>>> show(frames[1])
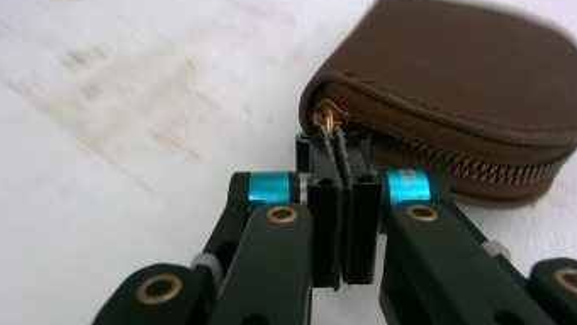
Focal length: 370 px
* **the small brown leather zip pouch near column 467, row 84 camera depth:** 12.4 cm
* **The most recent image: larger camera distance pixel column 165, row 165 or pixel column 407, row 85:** Pixel column 165, row 165
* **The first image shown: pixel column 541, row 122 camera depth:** 11.4 cm
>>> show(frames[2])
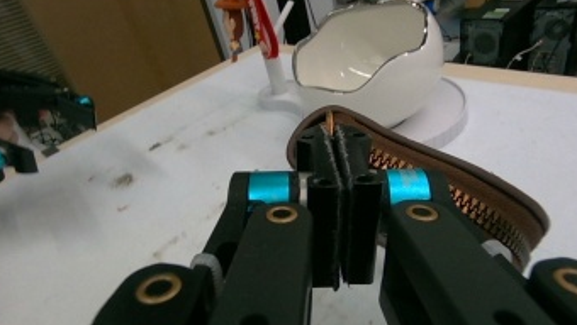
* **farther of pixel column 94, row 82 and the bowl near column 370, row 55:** Pixel column 94, row 82
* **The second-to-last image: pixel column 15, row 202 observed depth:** 15.1 cm
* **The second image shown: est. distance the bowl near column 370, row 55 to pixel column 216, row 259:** 35.0 cm
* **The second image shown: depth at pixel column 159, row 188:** 37.6 cm
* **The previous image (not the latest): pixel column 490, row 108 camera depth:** 11.6 cm
